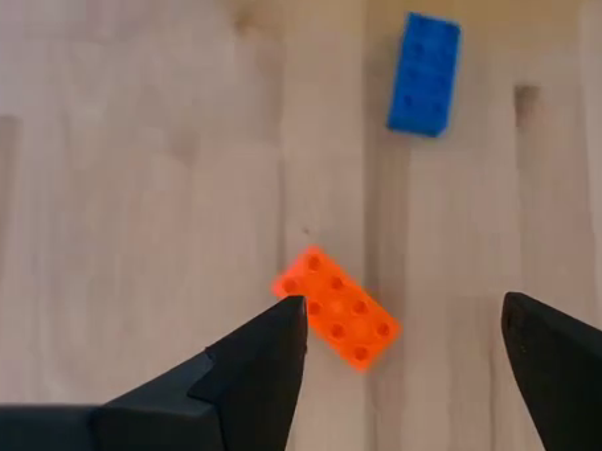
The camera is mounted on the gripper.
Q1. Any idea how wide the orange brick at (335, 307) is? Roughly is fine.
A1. It's about 3 centimeters across.

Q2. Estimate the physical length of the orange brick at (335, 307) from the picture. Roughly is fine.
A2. Approximately 6 centimeters.

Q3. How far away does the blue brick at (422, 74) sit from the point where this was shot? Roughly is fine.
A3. I'd say 23 centimeters.

